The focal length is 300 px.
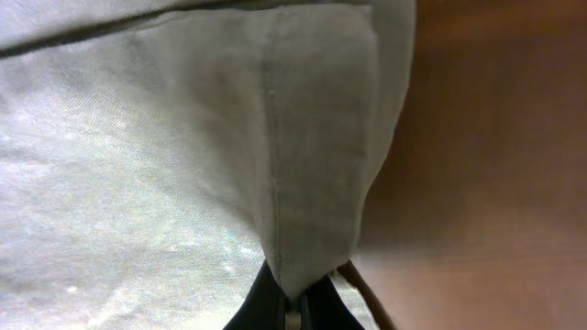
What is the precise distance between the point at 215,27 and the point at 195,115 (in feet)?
0.08

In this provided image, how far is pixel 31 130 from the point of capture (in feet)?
0.31

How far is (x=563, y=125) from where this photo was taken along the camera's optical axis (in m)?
0.07

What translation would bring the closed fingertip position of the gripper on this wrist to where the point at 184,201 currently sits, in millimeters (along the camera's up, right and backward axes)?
(22, -36, -7)

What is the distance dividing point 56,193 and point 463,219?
0.445 feet

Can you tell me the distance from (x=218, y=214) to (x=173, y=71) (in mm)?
48

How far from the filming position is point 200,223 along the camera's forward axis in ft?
0.34

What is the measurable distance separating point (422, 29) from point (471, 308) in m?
0.09

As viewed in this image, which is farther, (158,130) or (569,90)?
(158,130)

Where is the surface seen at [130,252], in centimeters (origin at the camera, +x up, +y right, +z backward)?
(-3.4, -6.1, -11.2)

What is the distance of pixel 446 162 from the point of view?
0.08m

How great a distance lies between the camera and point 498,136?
0.07 m

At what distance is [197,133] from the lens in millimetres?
92

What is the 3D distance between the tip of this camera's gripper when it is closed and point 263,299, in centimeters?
3.1

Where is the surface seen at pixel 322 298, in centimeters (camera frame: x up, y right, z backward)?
(-3.0, 0.7, -6.6)

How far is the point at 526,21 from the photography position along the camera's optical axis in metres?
0.07

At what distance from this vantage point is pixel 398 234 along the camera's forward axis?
92 mm

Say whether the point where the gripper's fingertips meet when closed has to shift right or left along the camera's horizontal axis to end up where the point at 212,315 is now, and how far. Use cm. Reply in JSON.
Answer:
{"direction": "left", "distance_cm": 3.0}

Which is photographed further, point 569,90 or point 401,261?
point 401,261

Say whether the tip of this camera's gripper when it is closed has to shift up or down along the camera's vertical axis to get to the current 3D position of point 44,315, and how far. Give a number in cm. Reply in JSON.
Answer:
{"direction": "down", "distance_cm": 3.0}

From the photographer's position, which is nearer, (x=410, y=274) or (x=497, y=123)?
(x=497, y=123)

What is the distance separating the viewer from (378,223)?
0.303 feet

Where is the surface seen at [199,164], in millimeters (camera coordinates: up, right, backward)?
(0, -30, -96)

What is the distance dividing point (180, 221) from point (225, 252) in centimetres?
1.9

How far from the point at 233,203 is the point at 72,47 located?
6.5cm
